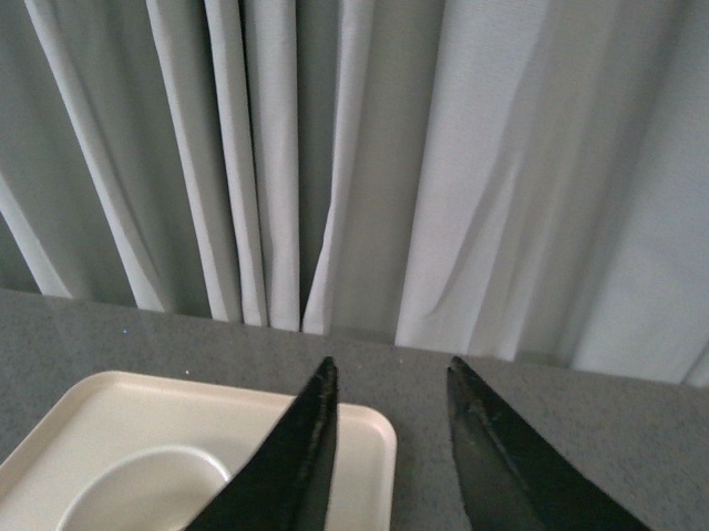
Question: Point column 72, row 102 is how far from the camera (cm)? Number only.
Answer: 38.9

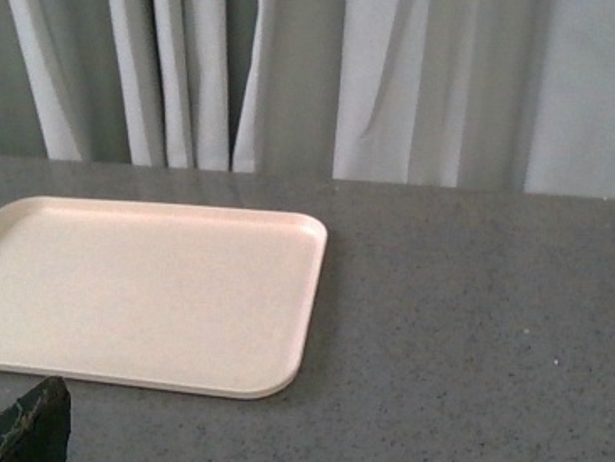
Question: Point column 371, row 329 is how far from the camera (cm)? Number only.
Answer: 49.0

